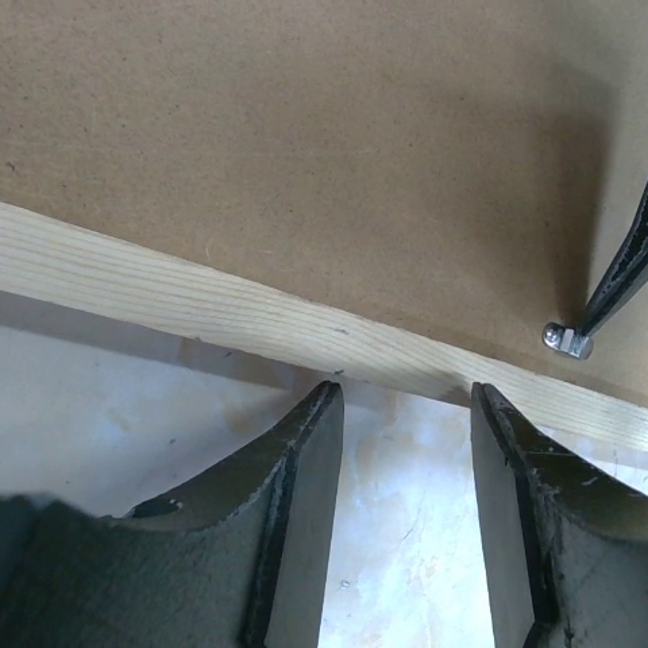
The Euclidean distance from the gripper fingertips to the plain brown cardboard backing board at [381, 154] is 6.3 centimetres.
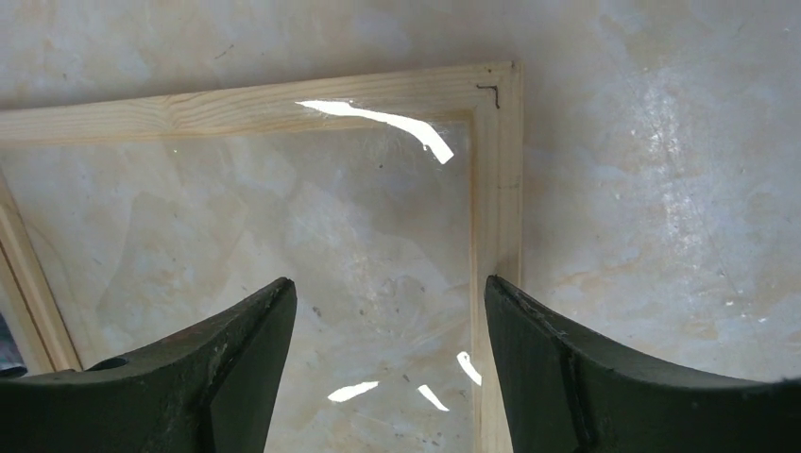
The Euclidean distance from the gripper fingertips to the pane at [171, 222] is 14.5 centimetres.
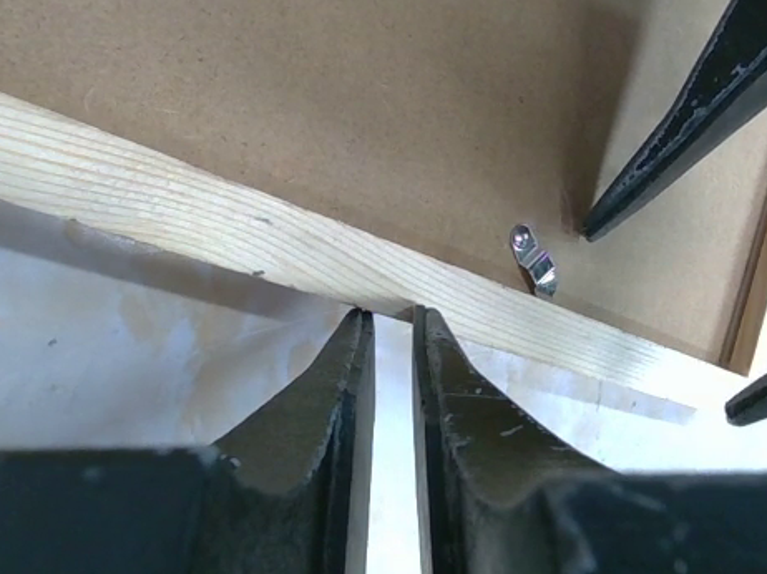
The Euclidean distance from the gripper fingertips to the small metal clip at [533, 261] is 4.9 centimetres.
